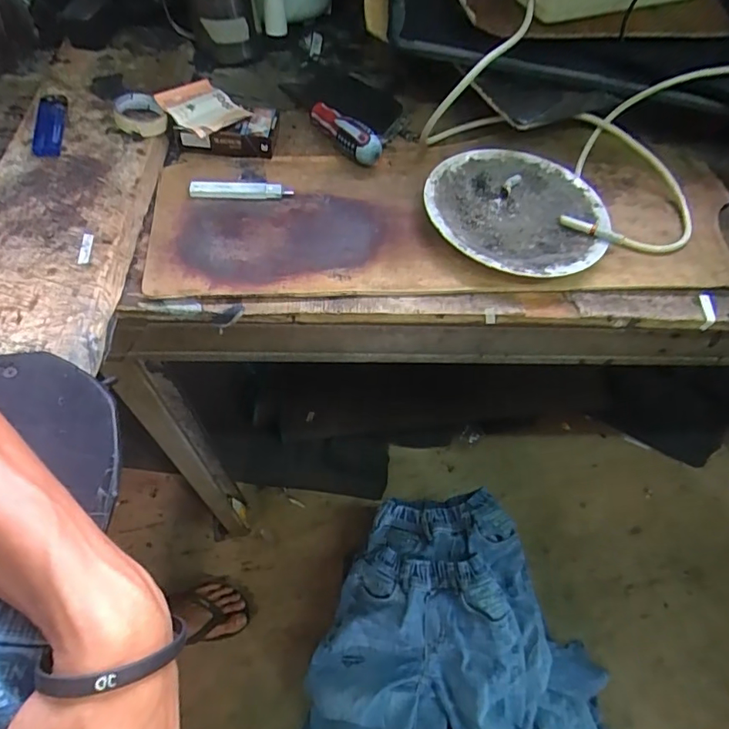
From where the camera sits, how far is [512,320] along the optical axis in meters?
0.42

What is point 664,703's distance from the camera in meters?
0.96

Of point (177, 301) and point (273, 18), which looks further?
point (273, 18)

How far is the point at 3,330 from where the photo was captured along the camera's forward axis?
1.140ft

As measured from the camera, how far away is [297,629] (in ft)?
3.24

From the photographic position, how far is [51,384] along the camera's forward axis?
31.7cm

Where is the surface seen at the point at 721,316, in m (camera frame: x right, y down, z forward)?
(0.320, -0.043, 0.435)

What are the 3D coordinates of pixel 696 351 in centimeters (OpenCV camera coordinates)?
(33.5, -1.3, 49.1)

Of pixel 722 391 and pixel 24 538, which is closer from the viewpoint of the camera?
pixel 24 538

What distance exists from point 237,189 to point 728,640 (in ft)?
4.21

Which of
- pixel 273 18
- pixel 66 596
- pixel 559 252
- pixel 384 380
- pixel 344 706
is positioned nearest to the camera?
pixel 66 596

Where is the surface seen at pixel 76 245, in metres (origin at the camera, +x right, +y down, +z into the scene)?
(-0.231, -0.096, 0.390)

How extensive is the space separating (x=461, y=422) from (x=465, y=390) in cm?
10.3

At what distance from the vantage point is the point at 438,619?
2.749 ft

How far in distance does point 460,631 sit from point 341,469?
0.42m

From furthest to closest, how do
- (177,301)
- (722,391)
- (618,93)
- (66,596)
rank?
(722,391) → (618,93) → (177,301) → (66,596)

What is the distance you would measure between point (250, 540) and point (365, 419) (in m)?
0.36

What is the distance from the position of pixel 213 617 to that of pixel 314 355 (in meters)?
0.74

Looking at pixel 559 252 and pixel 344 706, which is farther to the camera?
pixel 344 706

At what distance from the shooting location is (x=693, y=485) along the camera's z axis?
1.19m

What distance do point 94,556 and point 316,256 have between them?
11.07 inches

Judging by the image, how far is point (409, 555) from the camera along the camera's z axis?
85.9cm

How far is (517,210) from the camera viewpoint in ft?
1.55
